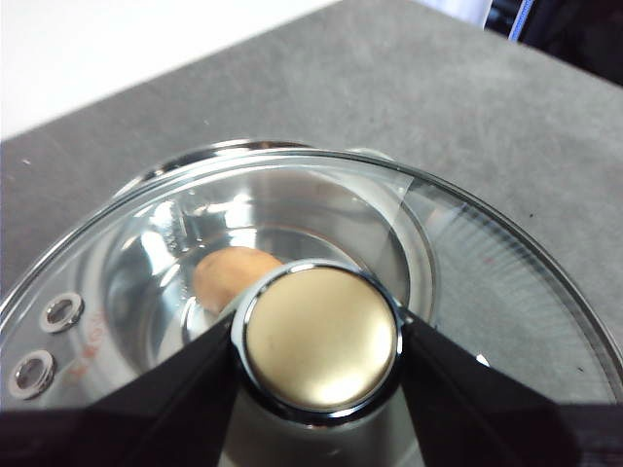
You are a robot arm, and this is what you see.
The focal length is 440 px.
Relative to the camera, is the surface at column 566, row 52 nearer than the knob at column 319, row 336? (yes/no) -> no
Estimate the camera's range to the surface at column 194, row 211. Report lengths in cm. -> Looks like 20.5 cm.
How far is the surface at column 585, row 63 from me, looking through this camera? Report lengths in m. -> It's about 1.275 m away.
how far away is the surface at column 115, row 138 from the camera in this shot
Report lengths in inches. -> Depth: 21.9 in.
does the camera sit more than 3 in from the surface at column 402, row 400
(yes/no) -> yes
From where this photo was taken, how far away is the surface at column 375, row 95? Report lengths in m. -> Around 0.648 m.
